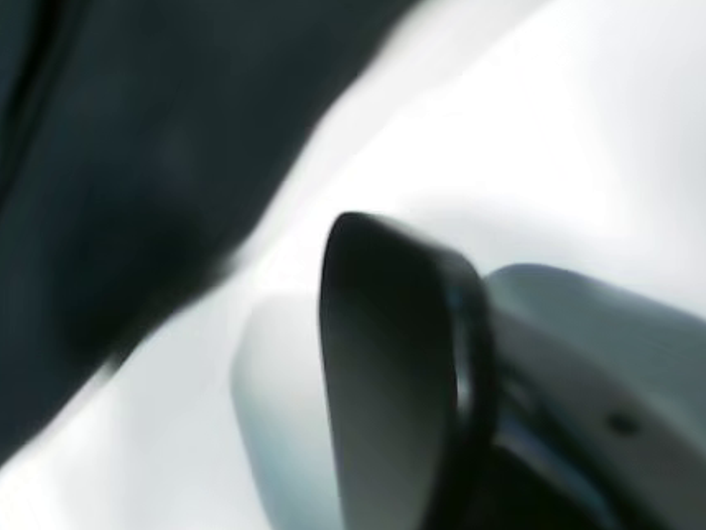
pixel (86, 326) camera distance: 17 centimeters.
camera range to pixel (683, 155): 13 centimeters.
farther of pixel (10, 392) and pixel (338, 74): Pixel (10, 392).
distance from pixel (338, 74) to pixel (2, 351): 9 centimeters.
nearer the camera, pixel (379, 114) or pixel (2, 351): Pixel (379, 114).
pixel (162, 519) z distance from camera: 17 centimeters.
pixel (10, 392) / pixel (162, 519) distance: 5 centimeters.
